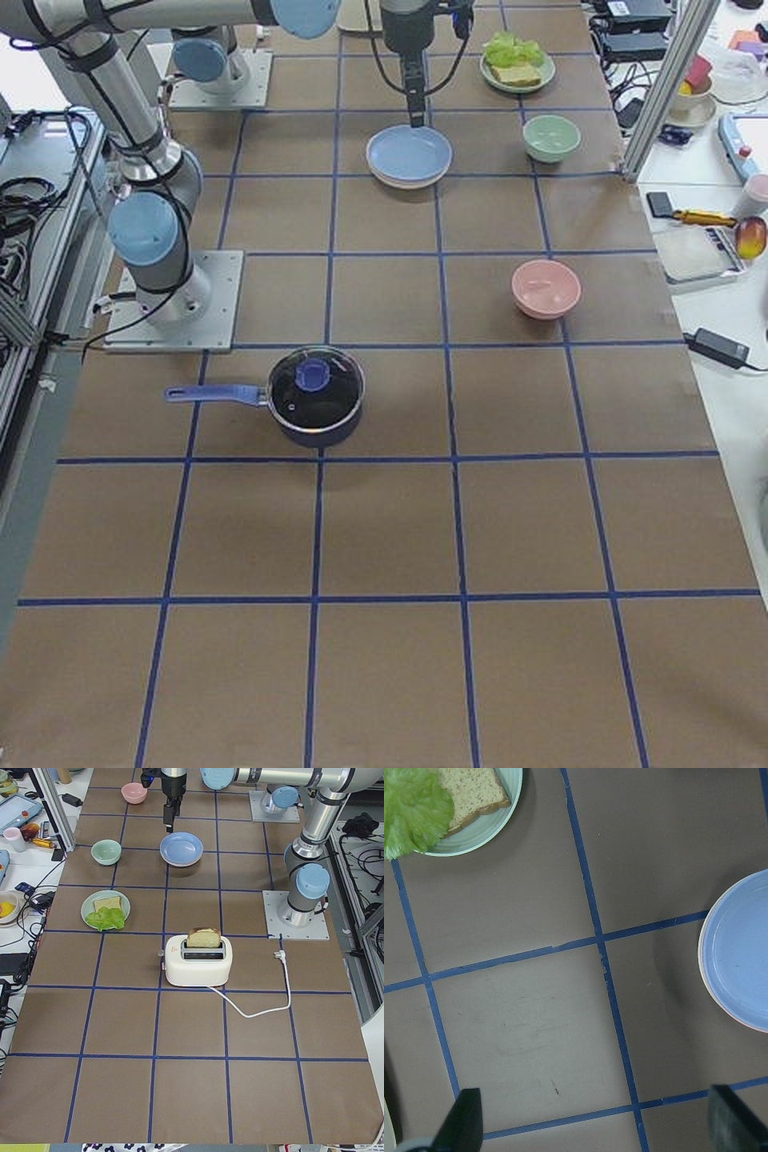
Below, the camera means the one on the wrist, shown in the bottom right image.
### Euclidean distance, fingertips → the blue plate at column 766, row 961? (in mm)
412 mm.

